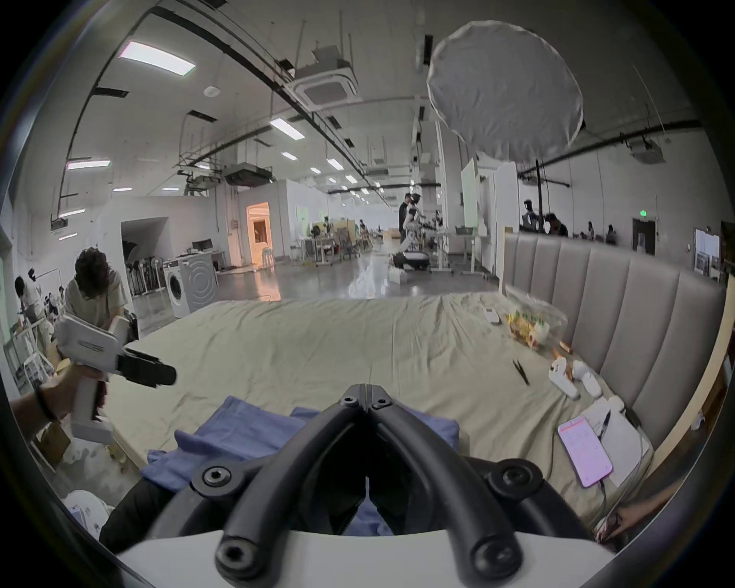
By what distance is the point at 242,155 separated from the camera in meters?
5.73

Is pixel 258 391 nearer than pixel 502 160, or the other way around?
pixel 258 391

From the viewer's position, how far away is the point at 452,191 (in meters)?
5.12

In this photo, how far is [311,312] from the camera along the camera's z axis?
1.03 m

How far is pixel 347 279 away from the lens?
397.8 cm

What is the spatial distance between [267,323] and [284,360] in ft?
1.18

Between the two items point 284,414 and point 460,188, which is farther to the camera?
point 460,188

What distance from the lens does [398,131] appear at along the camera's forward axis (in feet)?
20.09

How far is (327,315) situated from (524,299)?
2.586 feet

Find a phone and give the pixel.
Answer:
(585, 452)

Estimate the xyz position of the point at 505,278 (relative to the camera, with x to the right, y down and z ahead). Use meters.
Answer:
(0.735, -0.085, 1.010)

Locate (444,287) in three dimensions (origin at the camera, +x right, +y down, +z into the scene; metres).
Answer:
(1.093, -0.092, 2.970)

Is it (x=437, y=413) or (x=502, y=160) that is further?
(x=502, y=160)

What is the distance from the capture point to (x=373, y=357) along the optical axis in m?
0.63

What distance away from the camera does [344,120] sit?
5.86 m

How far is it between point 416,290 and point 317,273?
2583 mm

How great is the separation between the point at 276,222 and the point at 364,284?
5020mm

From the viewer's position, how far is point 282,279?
450.3 centimetres
